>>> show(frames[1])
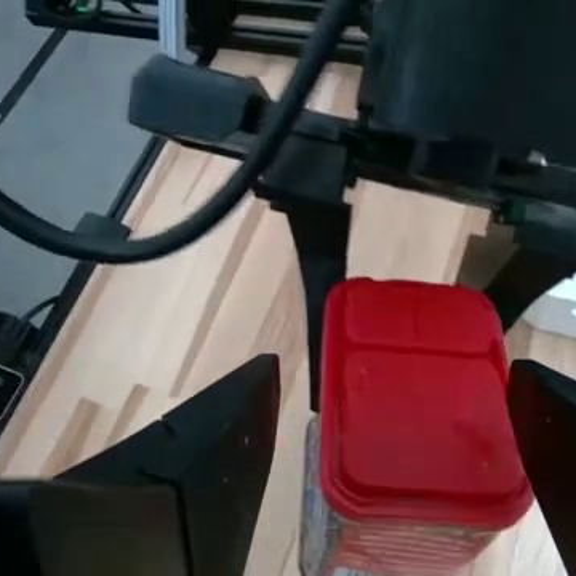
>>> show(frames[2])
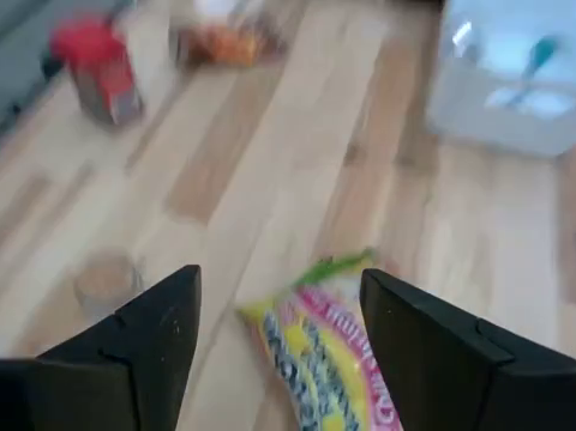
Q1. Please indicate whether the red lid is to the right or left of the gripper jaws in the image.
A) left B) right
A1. A)

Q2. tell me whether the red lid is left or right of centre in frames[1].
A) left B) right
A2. B)

